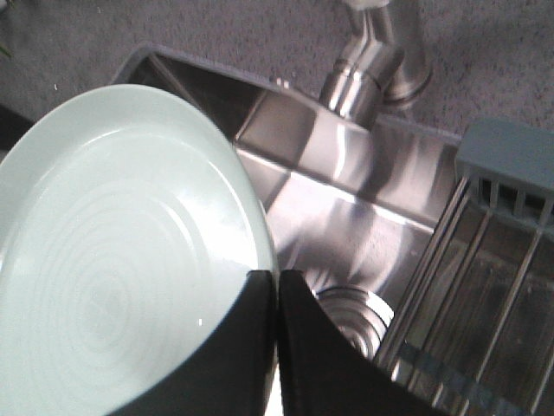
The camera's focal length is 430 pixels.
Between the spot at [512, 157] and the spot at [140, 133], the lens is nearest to the spot at [140, 133].
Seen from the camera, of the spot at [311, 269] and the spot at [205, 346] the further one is the spot at [311, 269].
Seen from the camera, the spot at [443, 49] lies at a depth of 333 mm.
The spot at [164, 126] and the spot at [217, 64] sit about 282 mm from each other.
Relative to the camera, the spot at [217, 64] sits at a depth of 440 mm.
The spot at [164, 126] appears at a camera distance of 177 mm.
